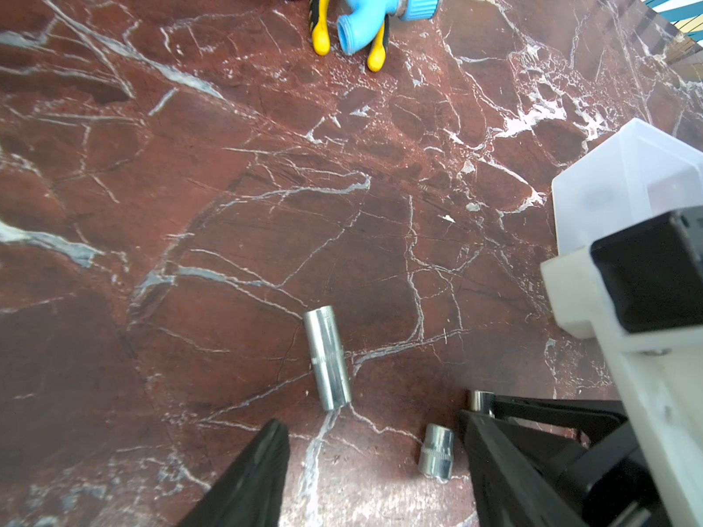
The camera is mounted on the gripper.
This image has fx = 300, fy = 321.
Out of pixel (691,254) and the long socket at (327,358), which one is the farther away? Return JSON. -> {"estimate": "long socket at (327,358)"}
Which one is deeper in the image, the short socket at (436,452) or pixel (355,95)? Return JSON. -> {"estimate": "pixel (355,95)"}
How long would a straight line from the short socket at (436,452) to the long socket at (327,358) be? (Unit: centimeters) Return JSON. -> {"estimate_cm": 7.8}
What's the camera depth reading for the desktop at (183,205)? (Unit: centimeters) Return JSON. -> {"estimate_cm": 16.2}
